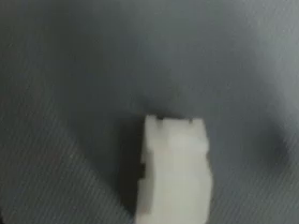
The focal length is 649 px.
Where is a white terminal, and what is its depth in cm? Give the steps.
Pixel: (172, 200)
Edges: (136, 201), (209, 208)
Span in pixels = √((209 - 136)² + (208 - 201)²) = 73 px
True span ≈ 1.2 cm
Distance = focal length × true span / span in pixels = 649 × 1.2 / 73 = 10.7 cm
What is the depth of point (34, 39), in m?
0.125
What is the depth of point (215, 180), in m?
0.132
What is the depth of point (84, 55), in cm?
12.6
